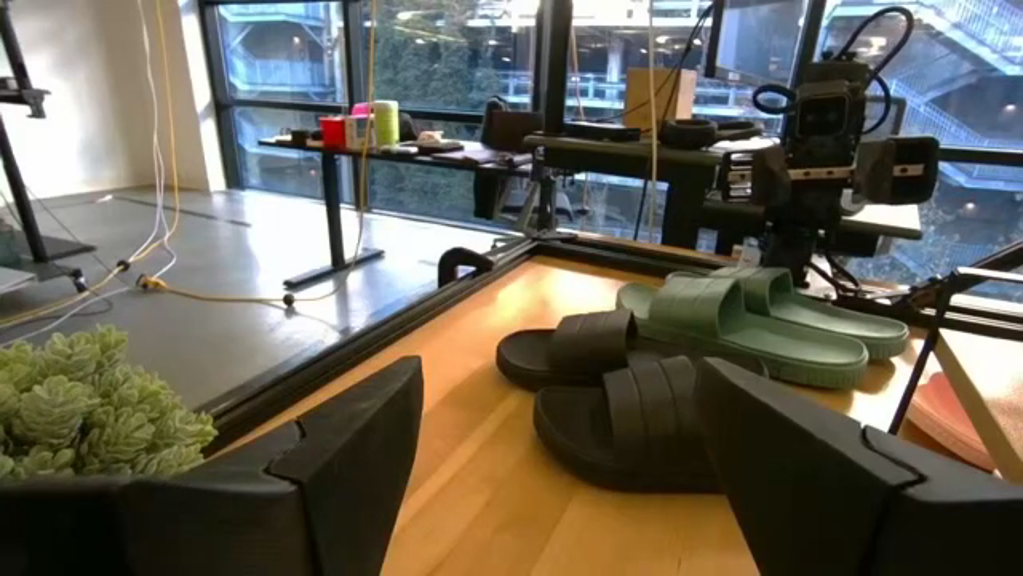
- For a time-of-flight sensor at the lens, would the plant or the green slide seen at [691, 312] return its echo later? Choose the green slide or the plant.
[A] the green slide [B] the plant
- [A]
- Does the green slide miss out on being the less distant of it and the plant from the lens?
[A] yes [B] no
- [A]
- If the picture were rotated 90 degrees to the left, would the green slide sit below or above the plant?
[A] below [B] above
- [B]
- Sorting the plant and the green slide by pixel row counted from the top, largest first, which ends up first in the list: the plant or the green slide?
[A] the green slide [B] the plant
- [B]
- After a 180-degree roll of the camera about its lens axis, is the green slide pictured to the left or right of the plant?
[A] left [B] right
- [A]
